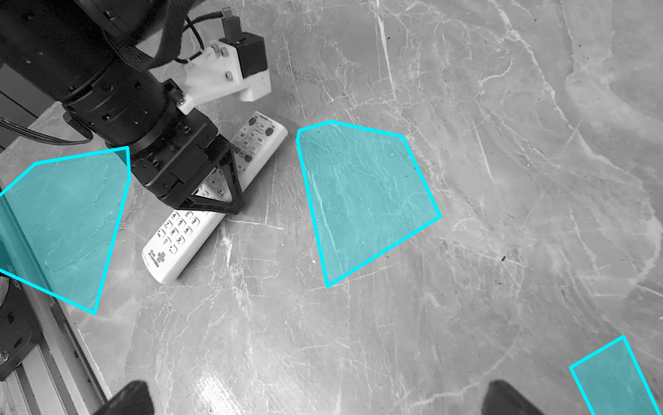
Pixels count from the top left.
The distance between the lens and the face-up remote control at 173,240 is 31 cm.
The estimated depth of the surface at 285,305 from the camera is 28 cm.
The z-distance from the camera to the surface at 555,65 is 32 cm.
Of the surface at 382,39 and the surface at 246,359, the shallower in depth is the surface at 246,359.
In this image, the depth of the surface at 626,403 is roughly 20 cm.
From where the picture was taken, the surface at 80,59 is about 19 cm away.
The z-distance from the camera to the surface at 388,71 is 37 cm.
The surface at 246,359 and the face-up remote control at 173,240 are 13 cm apart.
